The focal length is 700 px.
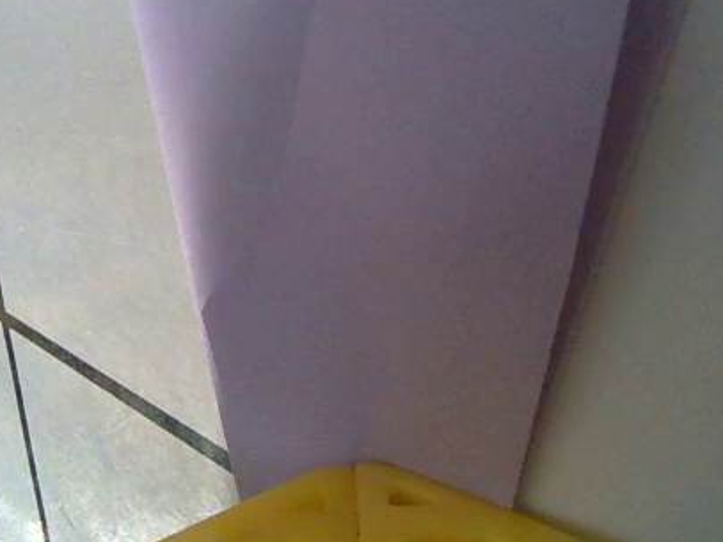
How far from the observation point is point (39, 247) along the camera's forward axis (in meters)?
0.143

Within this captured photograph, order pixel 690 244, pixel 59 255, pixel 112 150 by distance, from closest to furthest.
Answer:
pixel 690 244, pixel 112 150, pixel 59 255

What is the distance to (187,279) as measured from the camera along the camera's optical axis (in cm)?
11.0

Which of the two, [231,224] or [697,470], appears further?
[231,224]

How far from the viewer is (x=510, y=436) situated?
0.075 meters

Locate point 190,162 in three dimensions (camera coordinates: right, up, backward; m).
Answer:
(-0.025, 0.016, -0.100)

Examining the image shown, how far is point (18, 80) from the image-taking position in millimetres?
129

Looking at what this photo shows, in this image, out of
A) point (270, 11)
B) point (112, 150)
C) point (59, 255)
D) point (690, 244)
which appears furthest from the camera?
point (59, 255)

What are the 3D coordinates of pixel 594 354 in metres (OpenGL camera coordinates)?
(0.022, -0.008, -0.067)

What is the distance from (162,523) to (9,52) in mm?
97

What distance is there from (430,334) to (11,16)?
0.101 meters

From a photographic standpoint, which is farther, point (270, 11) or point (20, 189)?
point (20, 189)

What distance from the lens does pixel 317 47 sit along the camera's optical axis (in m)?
0.078

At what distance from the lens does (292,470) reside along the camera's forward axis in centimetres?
10.4

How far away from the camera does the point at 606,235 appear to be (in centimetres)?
6.3

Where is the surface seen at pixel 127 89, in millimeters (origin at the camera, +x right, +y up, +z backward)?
(-36, 28, -106)

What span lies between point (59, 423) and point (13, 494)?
0.196 feet

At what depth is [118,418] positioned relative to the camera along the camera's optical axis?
141mm

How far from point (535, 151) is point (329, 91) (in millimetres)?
26

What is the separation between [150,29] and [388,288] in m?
0.052

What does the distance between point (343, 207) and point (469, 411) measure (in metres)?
0.027

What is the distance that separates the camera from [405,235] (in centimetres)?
7.7

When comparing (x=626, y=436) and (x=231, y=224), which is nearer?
(x=626, y=436)
